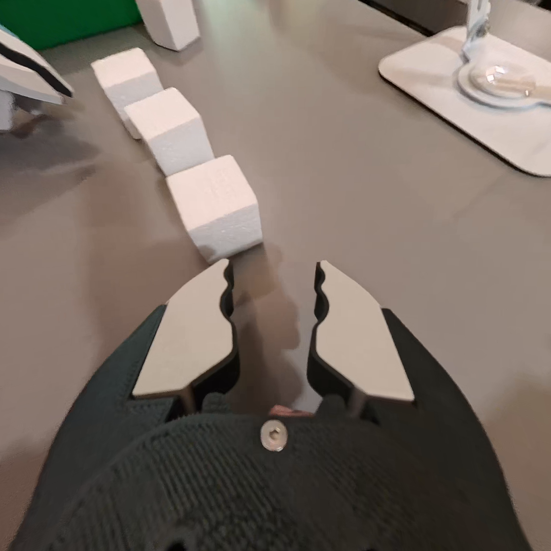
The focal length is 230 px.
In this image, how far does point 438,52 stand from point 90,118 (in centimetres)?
42.5

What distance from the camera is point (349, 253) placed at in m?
0.186

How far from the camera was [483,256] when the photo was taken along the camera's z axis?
181mm

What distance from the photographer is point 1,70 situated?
0.179 meters

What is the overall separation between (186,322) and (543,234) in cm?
27.4

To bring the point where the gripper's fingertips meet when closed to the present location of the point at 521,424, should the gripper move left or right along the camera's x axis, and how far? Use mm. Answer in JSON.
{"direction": "right", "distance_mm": 146}

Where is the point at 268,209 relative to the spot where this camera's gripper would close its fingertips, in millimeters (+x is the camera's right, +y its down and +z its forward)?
(-6, -52, 61)

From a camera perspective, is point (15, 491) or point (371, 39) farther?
point (371, 39)

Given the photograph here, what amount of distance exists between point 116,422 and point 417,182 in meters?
0.260

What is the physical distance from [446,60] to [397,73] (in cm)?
6.5

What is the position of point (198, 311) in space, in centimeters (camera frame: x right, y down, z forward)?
(-3.0, 1.4, 9.0)

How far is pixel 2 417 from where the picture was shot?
0.482 feet

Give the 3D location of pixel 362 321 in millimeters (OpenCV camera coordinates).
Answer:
(32, 17, 86)

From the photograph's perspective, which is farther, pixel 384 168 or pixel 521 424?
pixel 384 168

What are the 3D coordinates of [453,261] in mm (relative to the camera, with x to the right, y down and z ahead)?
(139, -11, 180)

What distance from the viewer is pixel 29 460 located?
13.8cm

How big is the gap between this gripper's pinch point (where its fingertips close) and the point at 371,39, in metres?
0.373

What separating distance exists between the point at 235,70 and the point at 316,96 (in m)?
0.114

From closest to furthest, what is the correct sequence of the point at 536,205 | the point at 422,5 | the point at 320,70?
the point at 536,205, the point at 320,70, the point at 422,5

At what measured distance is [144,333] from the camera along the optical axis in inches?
3.14

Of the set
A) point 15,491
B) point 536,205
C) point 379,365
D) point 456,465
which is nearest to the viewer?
point 456,465

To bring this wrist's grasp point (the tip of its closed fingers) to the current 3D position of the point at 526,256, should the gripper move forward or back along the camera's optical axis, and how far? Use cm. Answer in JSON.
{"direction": "forward", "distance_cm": 3.4}

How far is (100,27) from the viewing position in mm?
333

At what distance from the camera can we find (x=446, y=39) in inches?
11.67

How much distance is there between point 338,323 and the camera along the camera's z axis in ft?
0.280

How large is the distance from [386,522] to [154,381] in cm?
6.0

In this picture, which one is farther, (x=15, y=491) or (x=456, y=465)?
(x=15, y=491)
